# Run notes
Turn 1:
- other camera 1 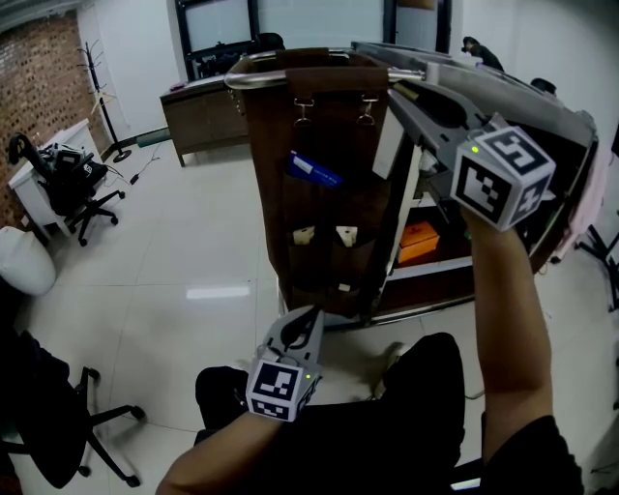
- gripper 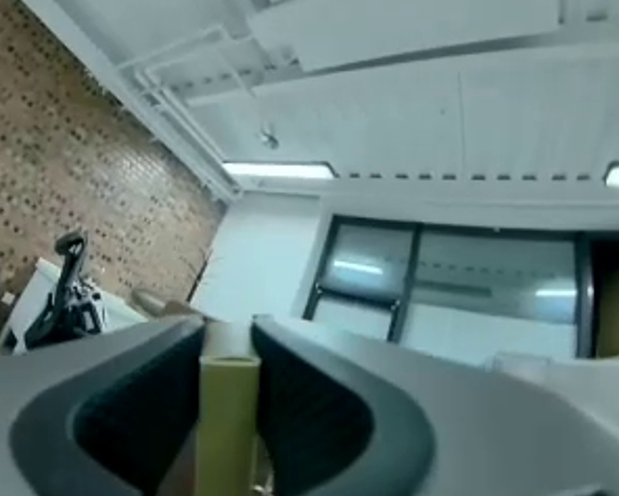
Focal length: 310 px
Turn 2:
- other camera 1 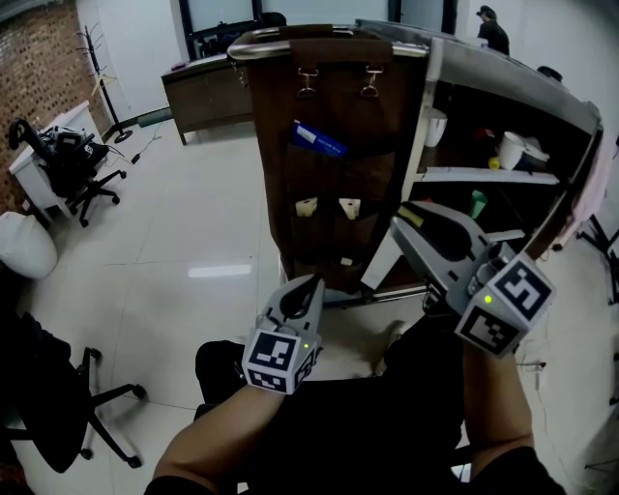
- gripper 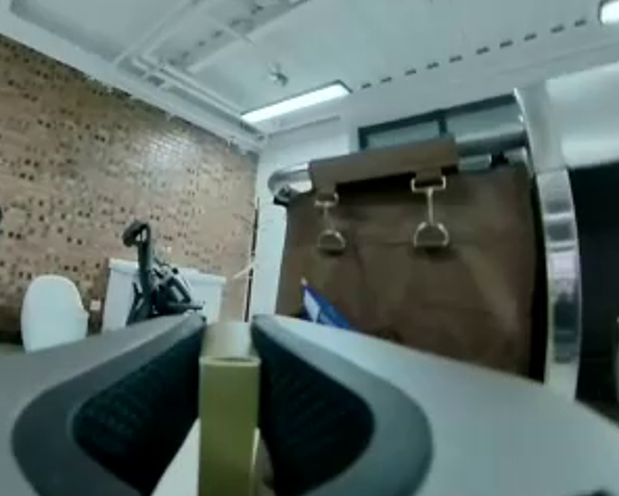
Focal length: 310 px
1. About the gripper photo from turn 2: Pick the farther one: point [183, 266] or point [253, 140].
Point [253, 140]
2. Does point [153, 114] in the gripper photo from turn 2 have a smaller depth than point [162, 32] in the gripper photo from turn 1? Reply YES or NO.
NO
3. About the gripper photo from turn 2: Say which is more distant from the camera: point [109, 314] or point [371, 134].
Point [371, 134]
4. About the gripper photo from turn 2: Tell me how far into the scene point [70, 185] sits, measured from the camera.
7.0 feet
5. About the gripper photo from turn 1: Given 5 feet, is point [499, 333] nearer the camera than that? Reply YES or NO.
NO
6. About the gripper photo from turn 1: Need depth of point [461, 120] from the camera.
7.3 feet
